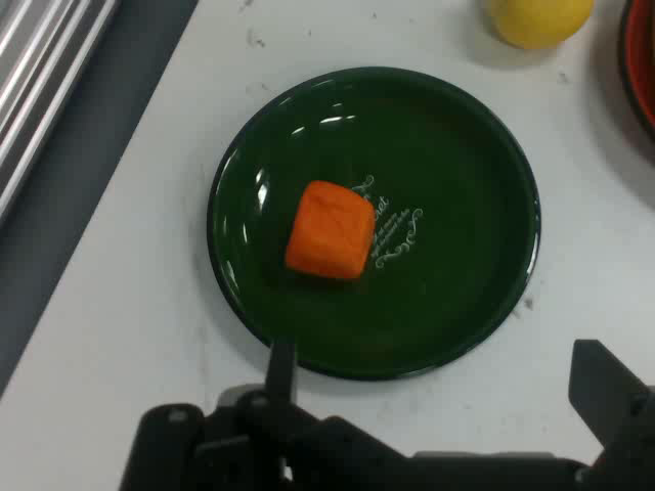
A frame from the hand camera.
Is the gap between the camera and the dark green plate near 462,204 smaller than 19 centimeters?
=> No
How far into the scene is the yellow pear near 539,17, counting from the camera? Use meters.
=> 0.430 meters
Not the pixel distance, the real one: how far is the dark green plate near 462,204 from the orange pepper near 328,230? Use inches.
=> 4.2 inches
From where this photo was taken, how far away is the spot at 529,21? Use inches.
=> 17.1 inches
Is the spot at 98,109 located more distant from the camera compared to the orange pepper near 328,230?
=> Yes
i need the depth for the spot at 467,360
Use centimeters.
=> 41.0 centimeters
